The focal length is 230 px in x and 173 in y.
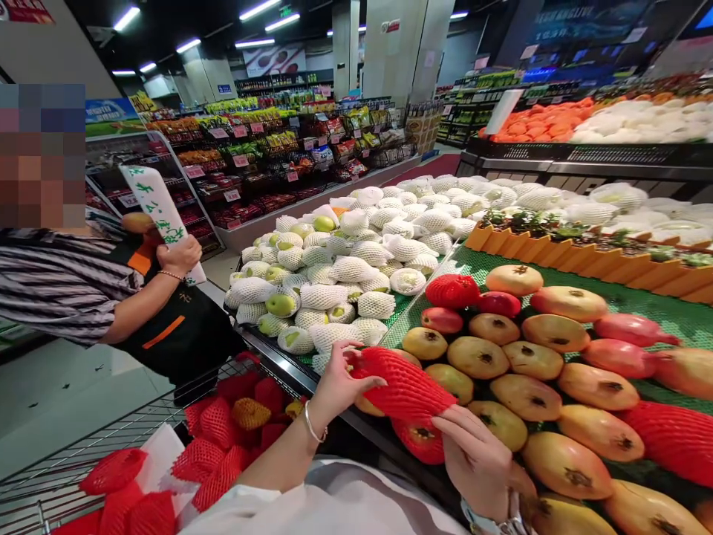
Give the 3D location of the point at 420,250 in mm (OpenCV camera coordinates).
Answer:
(173, -64, 738)

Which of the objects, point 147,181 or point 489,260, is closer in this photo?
point 147,181

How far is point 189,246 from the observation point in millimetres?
560

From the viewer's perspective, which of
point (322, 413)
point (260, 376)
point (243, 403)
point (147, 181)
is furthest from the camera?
point (260, 376)

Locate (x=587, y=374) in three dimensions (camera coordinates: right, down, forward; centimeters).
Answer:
(37.3, 23.8, 48.2)

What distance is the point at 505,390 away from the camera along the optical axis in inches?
17.91

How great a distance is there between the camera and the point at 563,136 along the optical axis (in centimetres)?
218.8

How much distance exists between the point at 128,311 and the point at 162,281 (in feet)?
0.406

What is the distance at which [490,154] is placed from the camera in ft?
8.225

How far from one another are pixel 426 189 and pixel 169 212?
1.020m

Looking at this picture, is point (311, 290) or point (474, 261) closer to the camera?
point (311, 290)

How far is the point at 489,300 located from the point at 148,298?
793mm

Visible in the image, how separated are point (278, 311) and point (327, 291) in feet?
0.464

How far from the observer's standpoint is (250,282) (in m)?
0.574

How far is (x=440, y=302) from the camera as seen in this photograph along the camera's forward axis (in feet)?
1.939

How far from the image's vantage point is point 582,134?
82.33 inches

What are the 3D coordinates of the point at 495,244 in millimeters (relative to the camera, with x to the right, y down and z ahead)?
(357, -79, 725)

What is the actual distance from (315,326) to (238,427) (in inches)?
20.06

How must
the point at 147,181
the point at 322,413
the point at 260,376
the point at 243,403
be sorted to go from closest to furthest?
the point at 322,413 < the point at 147,181 < the point at 243,403 < the point at 260,376

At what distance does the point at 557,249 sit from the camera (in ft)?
2.196

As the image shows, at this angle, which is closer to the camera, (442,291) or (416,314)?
(442,291)

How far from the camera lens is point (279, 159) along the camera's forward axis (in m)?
2.535

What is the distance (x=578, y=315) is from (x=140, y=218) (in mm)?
1038
